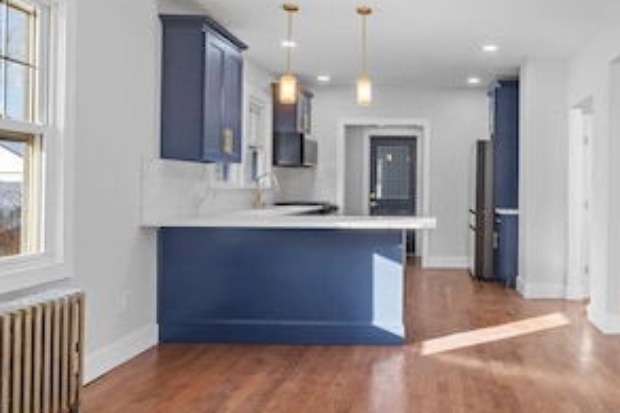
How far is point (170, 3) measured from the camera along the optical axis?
4983 mm

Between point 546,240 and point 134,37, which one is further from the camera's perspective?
point 546,240

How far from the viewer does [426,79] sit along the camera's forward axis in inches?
299

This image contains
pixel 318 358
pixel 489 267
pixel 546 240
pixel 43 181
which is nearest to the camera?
pixel 43 181

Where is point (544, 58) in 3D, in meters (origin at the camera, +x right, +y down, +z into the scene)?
(2.50, -1.59, 6.04)

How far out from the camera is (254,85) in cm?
730

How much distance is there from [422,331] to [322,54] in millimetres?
3191

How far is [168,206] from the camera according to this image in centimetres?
508

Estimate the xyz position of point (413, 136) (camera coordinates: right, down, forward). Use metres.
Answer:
(1.56, -1.04, 8.83)

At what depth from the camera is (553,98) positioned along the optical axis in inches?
239

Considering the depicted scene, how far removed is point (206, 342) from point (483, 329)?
2.19 metres

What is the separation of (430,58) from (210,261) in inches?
124

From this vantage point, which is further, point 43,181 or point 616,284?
point 616,284

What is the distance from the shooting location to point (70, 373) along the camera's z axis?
3407mm

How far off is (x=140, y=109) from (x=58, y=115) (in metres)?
0.96

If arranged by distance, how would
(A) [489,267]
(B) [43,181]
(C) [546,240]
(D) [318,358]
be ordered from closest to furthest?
(B) [43,181] → (D) [318,358] → (C) [546,240] → (A) [489,267]

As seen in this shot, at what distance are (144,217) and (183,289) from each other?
0.64 meters

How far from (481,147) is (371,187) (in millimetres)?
2038

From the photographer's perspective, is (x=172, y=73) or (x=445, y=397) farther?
(x=172, y=73)

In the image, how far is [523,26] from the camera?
4868mm

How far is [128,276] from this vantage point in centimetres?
458

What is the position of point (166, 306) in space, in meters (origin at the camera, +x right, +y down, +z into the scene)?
(-1.03, 0.75, 5.02)

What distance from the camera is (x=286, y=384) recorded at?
12.6 ft
